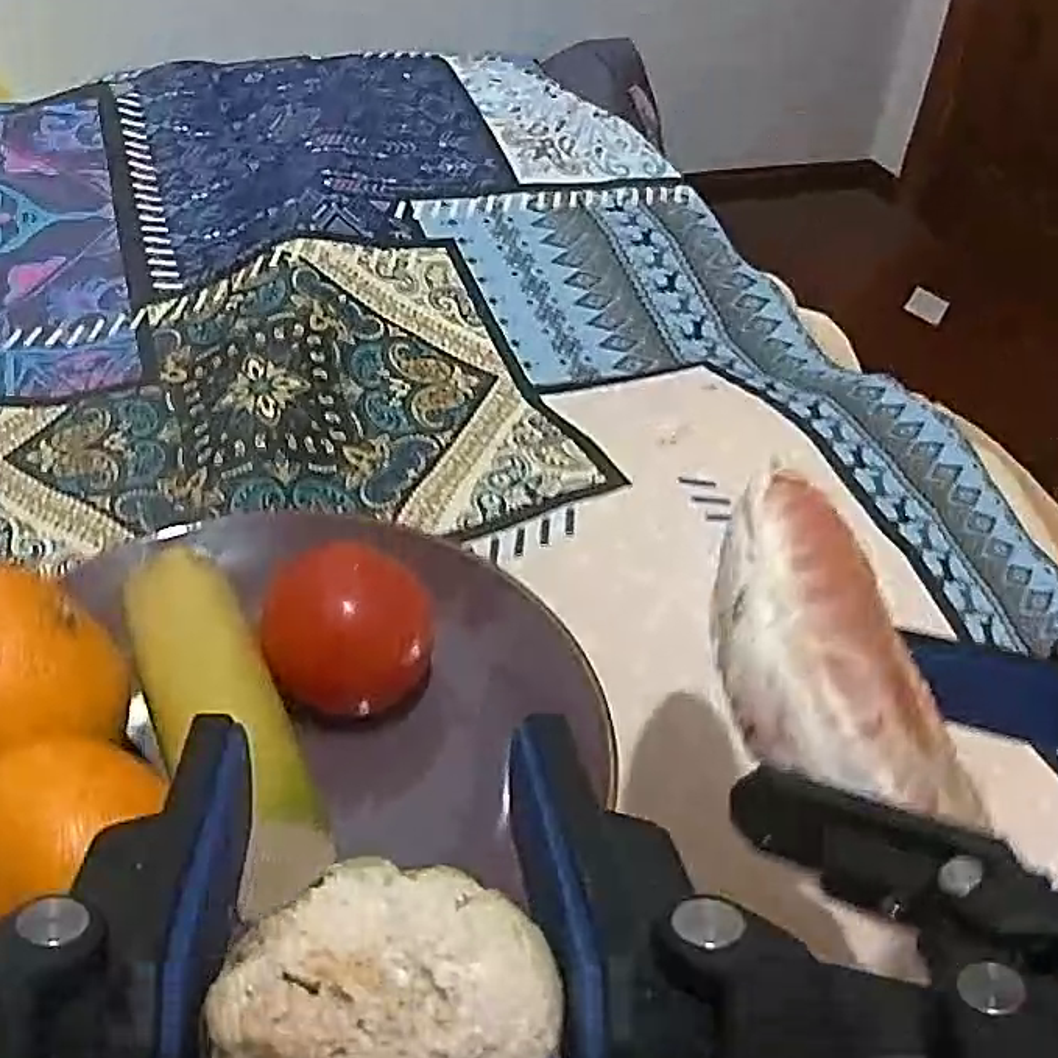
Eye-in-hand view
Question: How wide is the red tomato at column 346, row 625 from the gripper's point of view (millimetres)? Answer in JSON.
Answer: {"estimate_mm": 48}

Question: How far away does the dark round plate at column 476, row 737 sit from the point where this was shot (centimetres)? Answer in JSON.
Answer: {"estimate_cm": 26.7}

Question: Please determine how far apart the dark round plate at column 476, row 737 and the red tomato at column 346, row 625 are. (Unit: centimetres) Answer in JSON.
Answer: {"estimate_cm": 5.1}

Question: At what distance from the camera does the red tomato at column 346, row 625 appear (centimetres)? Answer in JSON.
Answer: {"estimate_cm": 25.5}

